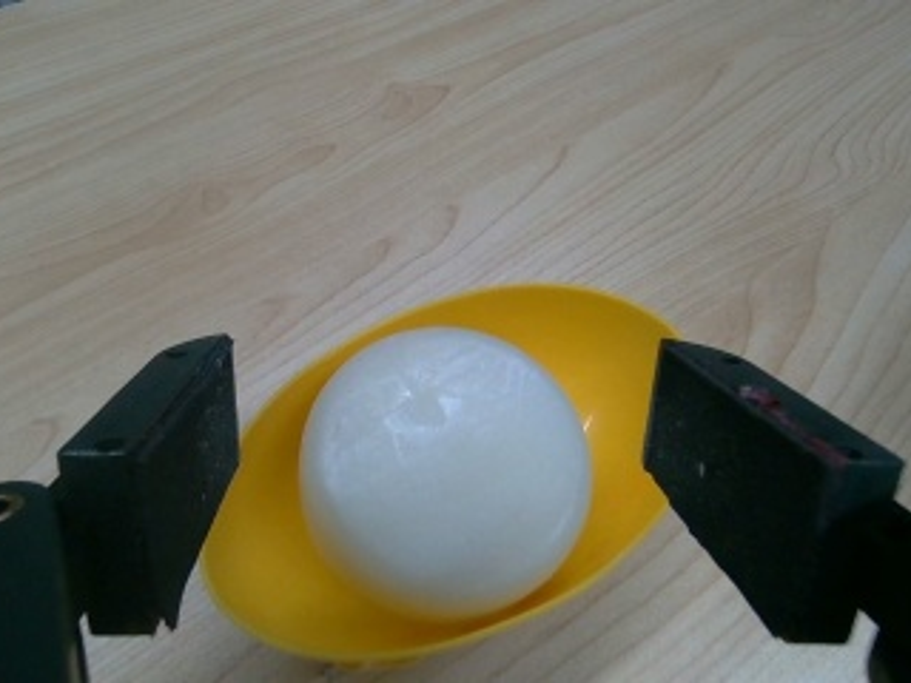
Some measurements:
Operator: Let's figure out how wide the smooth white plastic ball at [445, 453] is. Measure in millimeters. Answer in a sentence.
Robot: Width-wise, the smooth white plastic ball at [445, 453] comes in at 63 millimetres.
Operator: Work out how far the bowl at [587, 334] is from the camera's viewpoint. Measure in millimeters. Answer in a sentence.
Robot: The depth of the bowl at [587, 334] is 167 millimetres.
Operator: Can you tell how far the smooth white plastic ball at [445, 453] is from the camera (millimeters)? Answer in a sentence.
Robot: From the lens, the smooth white plastic ball at [445, 453] is about 129 millimetres away.
